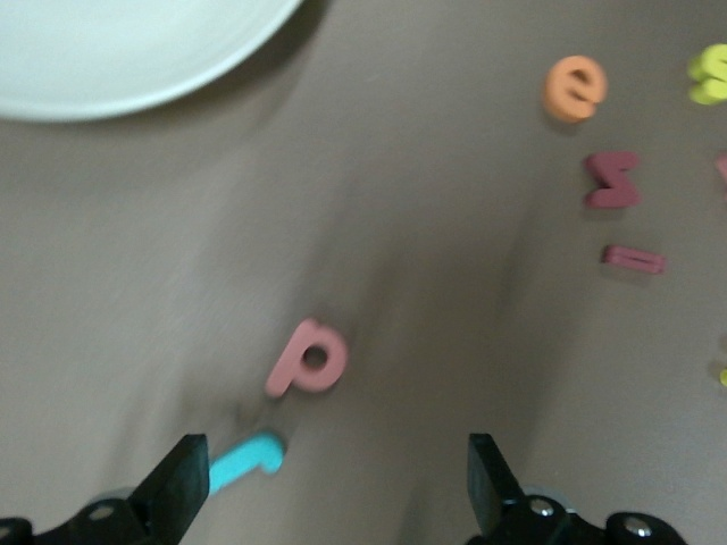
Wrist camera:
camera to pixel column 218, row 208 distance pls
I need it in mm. 177 mm
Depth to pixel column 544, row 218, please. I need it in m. 0.197 m
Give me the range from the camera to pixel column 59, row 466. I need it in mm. 170 mm
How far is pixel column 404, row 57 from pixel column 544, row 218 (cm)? 9.3 cm
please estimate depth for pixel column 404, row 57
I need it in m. 0.187 m
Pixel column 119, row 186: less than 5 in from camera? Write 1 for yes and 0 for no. 0
